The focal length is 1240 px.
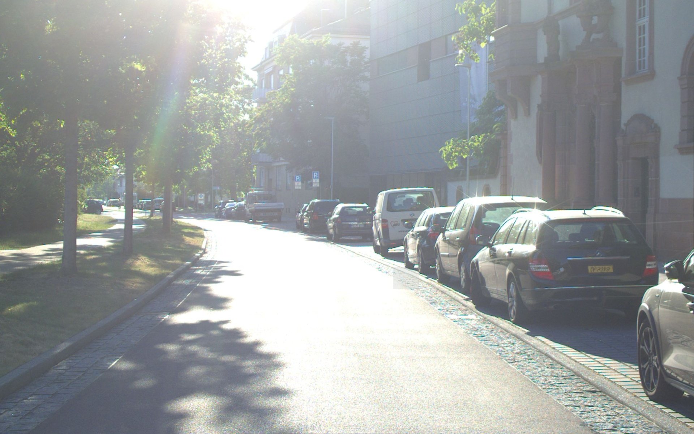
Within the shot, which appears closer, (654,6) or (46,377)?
(46,377)

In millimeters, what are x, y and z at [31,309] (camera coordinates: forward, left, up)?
(14314, 3617, -1105)

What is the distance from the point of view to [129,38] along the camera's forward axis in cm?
1928

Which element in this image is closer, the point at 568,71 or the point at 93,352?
the point at 93,352

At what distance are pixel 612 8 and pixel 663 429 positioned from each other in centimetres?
2363

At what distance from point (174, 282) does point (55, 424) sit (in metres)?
13.4

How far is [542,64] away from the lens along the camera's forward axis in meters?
37.3

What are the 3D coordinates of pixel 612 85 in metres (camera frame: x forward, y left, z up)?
(30.85, -6.68, 3.15)

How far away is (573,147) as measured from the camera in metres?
34.3

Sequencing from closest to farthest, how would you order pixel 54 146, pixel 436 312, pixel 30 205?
pixel 436 312, pixel 30 205, pixel 54 146

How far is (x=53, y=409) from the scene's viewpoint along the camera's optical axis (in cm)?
906

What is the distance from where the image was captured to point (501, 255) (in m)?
17.2

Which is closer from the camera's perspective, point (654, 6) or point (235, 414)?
point (235, 414)

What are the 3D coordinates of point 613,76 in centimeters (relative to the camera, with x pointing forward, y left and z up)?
(3088, -671, 336)

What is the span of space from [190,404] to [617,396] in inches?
140

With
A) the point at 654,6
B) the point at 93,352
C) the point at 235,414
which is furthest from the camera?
the point at 654,6

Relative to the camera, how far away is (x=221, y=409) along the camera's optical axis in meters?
9.01

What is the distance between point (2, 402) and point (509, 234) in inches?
382

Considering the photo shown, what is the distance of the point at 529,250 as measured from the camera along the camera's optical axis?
1575 centimetres

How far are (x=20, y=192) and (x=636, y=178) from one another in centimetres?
2044

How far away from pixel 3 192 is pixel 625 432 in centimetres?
3200

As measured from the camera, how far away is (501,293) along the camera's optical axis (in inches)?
691

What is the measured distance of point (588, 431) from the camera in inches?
333
